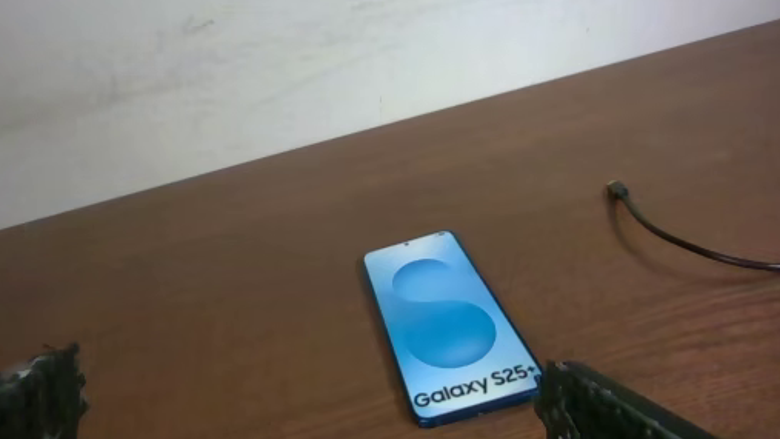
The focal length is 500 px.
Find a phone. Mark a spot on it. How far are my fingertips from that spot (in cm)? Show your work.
Where the fingertips would meet: at (316, 384), depth ≈ 9.5 cm
Phone: at (468, 367), depth ≈ 29.3 cm
Forward = object depth − fingertip depth = 29.3 − 9.5 = 19.8 cm
Right of the fingertips ≈ 8.7 cm
Down from the fingertips ≈ 6.0 cm
Distance = √(forward² + right² + down²) = √(19.8² + 8.7² + 6.0²) = 22.4 cm
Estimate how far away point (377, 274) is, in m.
0.386
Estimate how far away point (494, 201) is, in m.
0.440
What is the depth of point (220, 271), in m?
0.452
